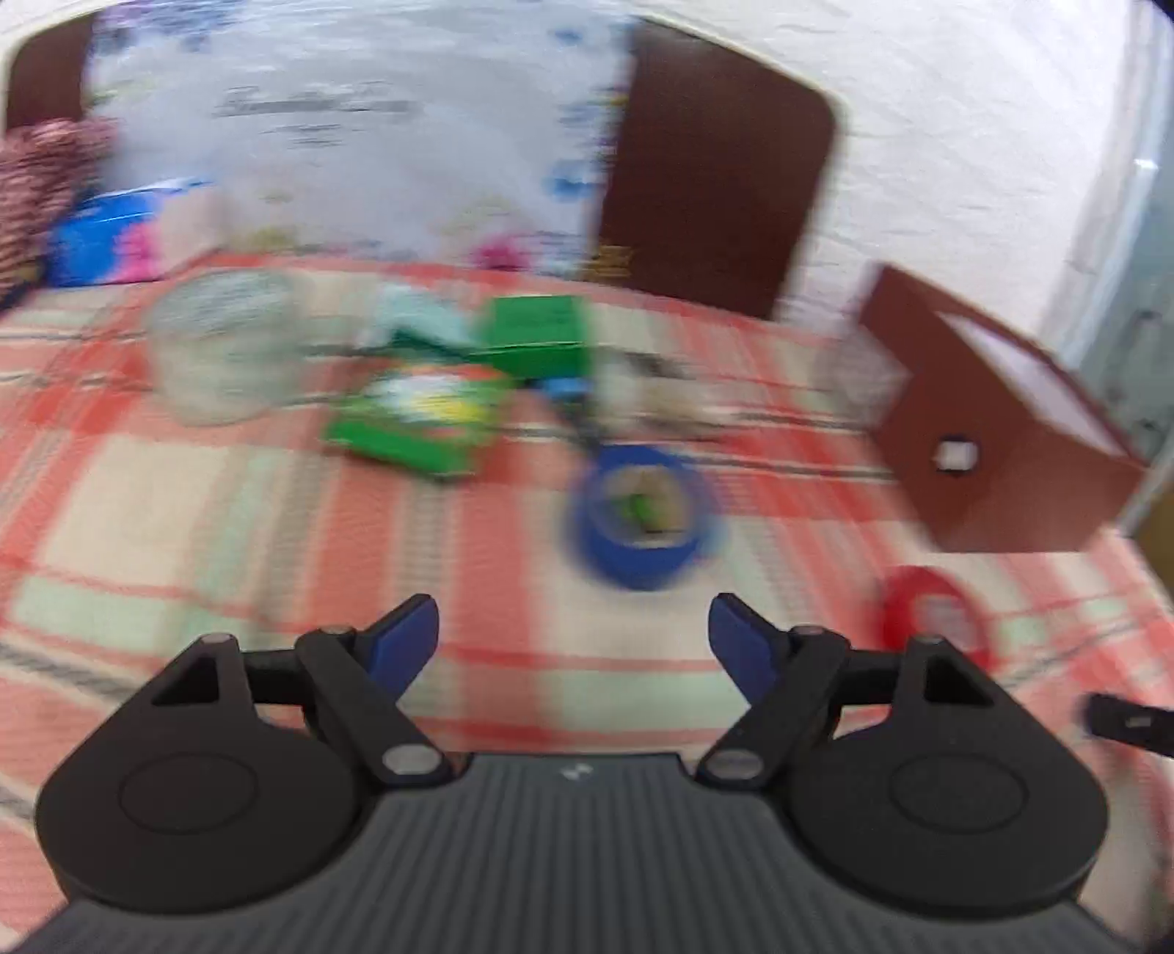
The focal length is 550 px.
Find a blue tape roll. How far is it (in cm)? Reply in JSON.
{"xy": [637, 568], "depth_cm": 19.0}
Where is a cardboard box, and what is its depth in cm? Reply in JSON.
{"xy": [1004, 459], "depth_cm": 21.9}
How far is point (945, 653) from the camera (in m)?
0.076
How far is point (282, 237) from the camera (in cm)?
37.8
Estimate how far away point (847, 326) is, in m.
0.355
